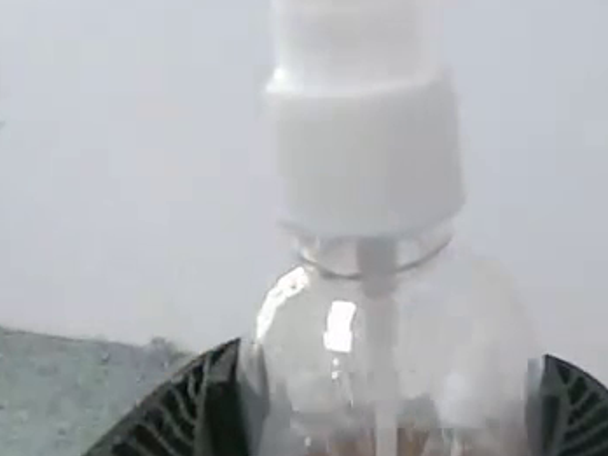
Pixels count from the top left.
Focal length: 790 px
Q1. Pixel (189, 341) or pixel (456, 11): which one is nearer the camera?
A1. Pixel (456, 11).

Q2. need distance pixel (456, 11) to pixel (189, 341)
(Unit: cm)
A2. 39.8 cm.

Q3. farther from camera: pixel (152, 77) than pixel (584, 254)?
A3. Yes.

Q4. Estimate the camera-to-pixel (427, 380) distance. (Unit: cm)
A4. 10.7 cm.

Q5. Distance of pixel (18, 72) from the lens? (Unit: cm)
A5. 71.3 cm.

